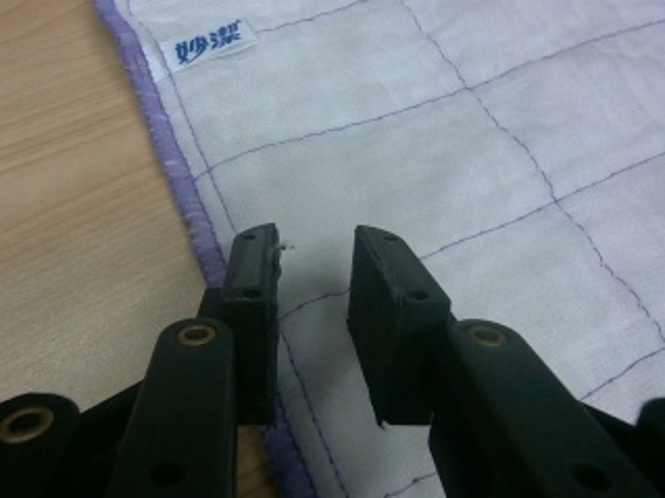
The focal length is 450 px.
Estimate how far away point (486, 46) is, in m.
0.156
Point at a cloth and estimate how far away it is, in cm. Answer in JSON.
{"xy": [488, 128], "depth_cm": 14.1}
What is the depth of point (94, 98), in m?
0.137
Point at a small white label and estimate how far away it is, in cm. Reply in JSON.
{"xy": [213, 42], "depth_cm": 14.9}
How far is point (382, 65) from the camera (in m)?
0.149
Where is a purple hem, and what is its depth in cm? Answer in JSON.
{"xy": [286, 461], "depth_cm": 9.8}
